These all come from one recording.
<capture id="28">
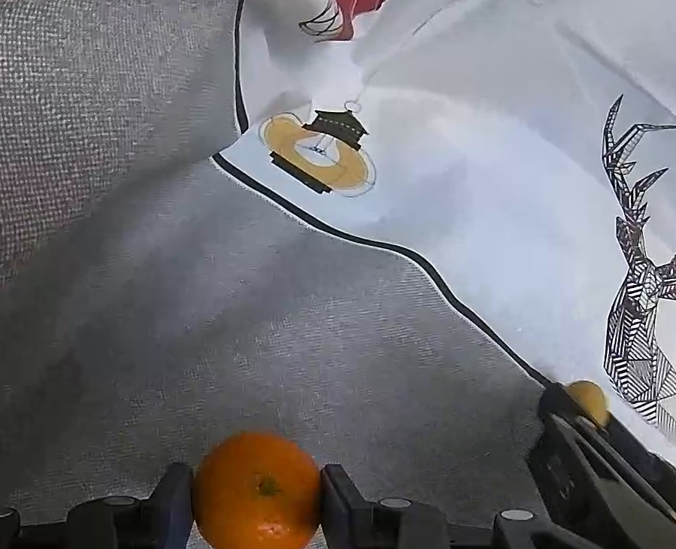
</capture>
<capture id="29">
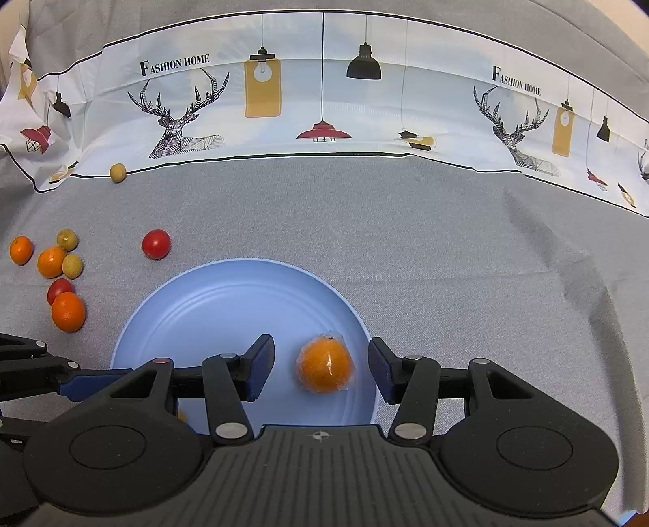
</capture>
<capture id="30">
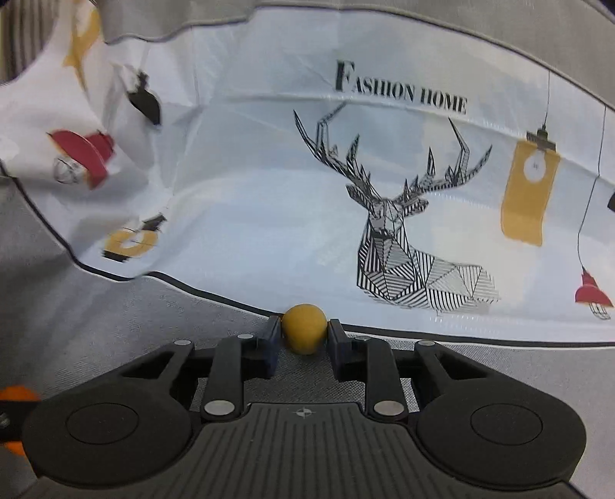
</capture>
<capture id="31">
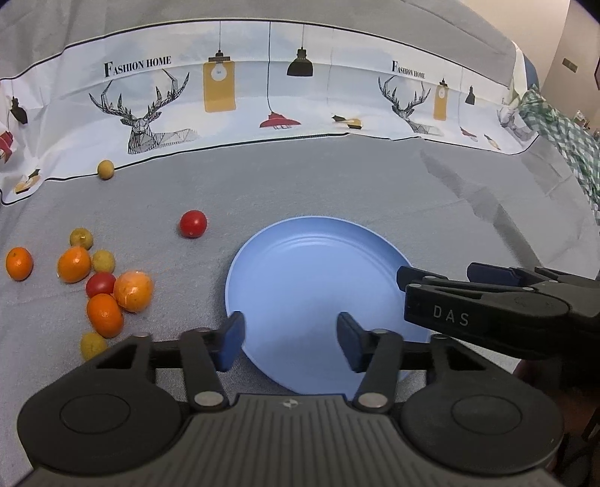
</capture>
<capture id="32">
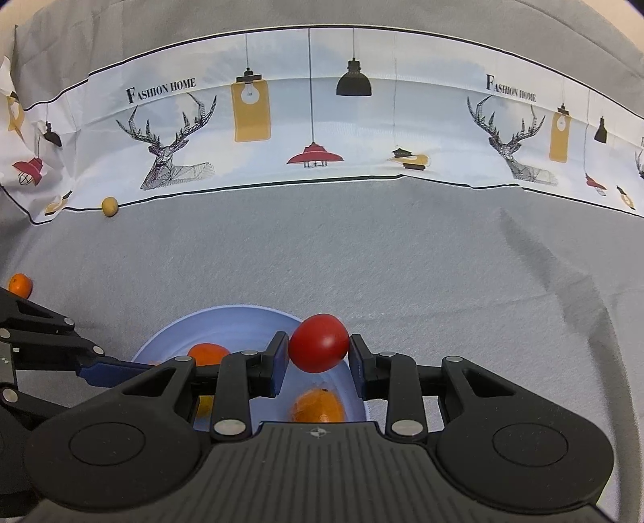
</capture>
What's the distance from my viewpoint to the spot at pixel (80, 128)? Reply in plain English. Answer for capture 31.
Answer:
Roughly 36.8 cm.
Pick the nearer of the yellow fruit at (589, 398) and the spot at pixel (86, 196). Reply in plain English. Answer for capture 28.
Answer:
The spot at pixel (86, 196) is closer.
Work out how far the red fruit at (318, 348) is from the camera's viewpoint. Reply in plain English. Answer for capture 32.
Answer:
Maybe 13.0 cm.
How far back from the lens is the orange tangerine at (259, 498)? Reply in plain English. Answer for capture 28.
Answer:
It's roughly 12.6 cm from the lens.
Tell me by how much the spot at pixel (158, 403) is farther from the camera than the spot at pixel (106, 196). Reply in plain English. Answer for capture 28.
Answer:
Looks like 6.5 cm.
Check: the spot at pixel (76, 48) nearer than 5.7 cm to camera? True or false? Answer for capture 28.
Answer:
False
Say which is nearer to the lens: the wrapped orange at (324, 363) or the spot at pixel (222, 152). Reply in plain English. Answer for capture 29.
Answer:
Going with the wrapped orange at (324, 363).
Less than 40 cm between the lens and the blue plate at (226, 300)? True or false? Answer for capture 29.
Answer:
True
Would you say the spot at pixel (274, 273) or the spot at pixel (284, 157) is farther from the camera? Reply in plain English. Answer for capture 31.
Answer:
It's the spot at pixel (284, 157).
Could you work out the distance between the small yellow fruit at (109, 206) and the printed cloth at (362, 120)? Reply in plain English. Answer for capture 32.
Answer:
~41.4 cm
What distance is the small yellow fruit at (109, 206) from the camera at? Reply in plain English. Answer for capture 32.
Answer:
34.6 cm, roughly.
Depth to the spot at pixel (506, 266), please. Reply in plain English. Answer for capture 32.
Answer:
About 29.9 cm from the camera.
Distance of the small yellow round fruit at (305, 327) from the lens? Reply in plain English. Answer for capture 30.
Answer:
I'd say 14.0 cm.
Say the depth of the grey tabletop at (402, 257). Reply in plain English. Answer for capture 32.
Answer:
Estimated at 30.9 cm.
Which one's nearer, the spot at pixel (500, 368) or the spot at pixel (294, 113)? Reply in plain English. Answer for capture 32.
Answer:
The spot at pixel (500, 368) is the nearer one.
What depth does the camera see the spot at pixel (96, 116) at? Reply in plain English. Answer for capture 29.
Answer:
I'd say 40.0 cm.
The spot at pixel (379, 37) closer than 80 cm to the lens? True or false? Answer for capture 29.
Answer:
True
